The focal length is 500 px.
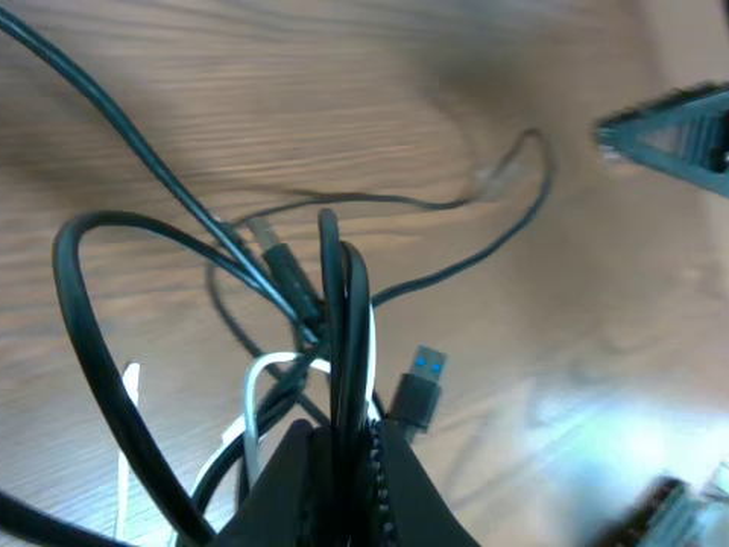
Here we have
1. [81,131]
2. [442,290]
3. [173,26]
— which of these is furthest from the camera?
[442,290]

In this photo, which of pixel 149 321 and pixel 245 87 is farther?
pixel 245 87

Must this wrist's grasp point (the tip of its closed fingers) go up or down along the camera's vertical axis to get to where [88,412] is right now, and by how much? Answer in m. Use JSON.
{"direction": "down", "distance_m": 0.049}

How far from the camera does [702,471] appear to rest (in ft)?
2.309

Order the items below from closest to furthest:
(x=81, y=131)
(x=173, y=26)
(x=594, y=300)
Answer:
1. (x=81, y=131)
2. (x=173, y=26)
3. (x=594, y=300)

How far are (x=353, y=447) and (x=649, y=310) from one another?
716 mm

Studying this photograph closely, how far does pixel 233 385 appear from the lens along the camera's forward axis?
340 mm

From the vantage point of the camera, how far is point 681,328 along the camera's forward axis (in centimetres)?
73.2

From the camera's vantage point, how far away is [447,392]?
45.2 centimetres

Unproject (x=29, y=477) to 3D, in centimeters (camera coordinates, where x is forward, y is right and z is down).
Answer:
(26.5, -18.7, 11.4)

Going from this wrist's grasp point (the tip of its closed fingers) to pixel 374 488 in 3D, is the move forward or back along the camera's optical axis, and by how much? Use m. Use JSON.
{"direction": "back", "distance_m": 0.021}

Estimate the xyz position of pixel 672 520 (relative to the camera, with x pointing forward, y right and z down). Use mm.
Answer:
(595, 365, 294)

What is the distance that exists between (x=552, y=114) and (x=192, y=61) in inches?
17.80

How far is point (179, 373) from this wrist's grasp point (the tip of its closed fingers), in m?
0.256

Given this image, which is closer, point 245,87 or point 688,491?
point 245,87

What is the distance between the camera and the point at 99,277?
30.1 cm

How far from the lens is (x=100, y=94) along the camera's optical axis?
0.318m

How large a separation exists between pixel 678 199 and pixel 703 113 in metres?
0.583

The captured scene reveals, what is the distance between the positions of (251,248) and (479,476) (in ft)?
0.974

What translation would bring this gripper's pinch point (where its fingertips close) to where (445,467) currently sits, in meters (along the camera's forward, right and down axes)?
(0.344, 0.076, 0.138)

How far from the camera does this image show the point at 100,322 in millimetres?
297

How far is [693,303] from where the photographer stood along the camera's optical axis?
76.7 centimetres

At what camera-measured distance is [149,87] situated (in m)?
0.338

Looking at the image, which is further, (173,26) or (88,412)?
(173,26)

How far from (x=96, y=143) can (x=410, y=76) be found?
0.304 metres

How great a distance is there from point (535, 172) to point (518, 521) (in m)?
0.377

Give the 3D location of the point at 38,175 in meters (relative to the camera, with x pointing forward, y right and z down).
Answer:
(0.290, -0.198, -0.060)
